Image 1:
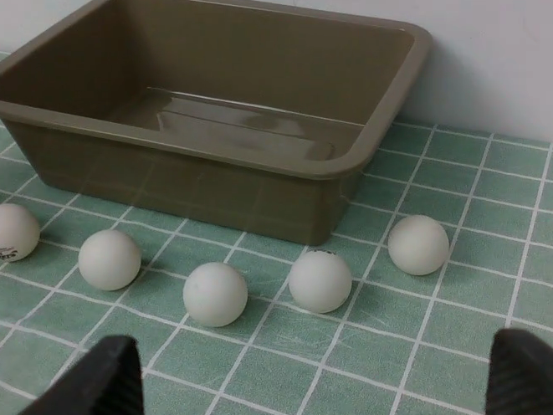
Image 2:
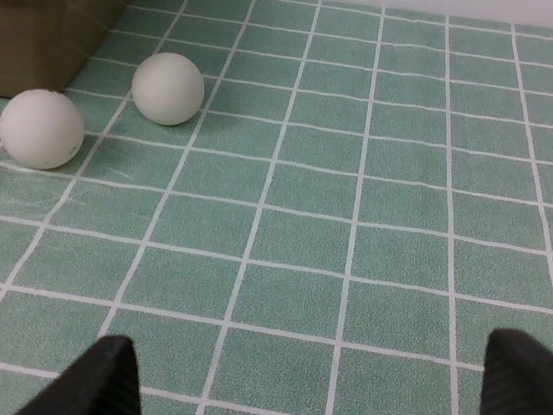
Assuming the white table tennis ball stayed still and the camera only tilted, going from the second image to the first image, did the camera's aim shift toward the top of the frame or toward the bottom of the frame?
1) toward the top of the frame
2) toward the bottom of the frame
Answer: 1
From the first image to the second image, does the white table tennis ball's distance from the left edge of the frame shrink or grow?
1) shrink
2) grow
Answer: 1
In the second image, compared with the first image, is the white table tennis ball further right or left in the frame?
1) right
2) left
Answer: 2
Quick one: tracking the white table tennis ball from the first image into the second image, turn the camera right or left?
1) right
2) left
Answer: 2
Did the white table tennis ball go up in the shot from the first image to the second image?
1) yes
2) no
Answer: 1
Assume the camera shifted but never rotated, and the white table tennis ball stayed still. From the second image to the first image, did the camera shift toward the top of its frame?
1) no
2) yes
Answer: 2
